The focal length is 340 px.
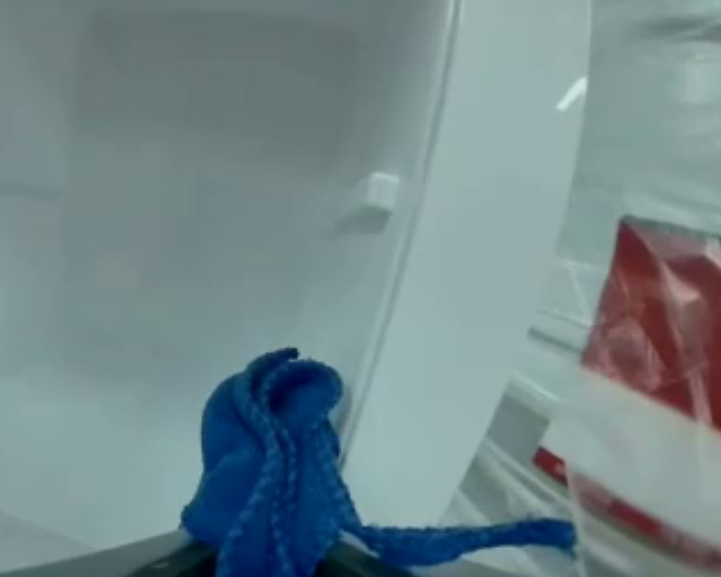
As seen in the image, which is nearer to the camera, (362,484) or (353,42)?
(362,484)

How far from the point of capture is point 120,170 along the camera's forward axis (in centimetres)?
21.1

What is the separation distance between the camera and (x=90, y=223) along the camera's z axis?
208mm

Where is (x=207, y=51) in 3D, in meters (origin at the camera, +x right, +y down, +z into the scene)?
(-0.095, -0.168, 0.206)

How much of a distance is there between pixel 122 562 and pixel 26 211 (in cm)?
25.6

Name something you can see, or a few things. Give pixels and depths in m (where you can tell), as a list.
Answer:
- water bottle (715, 349)
- open cabinet (163, 120): 0.211 m
- bunched blue cloth (275, 461): 0.089 m

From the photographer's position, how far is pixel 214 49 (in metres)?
0.206

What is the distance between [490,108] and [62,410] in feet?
0.985

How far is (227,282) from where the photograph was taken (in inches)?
9.04

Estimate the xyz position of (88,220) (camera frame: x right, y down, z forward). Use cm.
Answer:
(-19.5, -5.9, 20.7)

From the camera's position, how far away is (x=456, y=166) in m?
0.088

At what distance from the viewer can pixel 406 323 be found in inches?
3.65

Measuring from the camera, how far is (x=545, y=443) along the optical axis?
0.125 metres

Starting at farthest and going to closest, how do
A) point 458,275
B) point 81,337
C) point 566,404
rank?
1. point 81,337
2. point 566,404
3. point 458,275

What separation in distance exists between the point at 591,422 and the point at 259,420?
4.66 inches

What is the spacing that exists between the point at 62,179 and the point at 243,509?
266 mm

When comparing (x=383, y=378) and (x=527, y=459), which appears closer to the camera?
(x=383, y=378)

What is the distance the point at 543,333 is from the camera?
0.134 m
